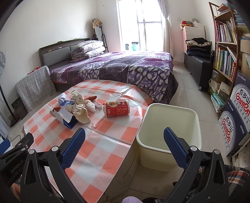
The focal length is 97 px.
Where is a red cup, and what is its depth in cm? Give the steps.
Position in the image: (117, 108)
Endpoints: (102, 110), (129, 106)
Apparent size = √((129 − 102)² + (110 − 106)²) = 27 px
Physical size ≈ 10.1 cm
Distance from the camera = focal length × physical size / apparent size = 97 × 10.1 / 27 = 36.3 cm
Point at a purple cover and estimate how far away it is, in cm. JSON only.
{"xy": [125, 68], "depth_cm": 66.5}
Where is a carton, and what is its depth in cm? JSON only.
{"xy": [65, 116], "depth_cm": 34.6}
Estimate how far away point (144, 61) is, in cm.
76.4
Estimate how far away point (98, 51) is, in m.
1.86
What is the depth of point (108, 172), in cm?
19.4
